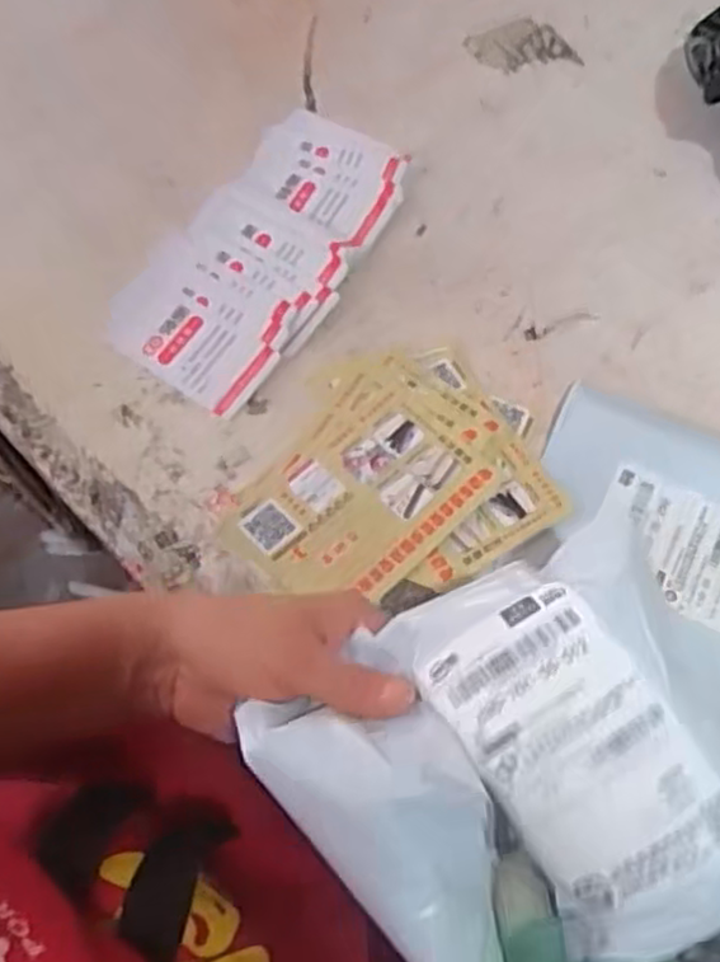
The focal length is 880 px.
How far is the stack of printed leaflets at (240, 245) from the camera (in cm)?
60.1
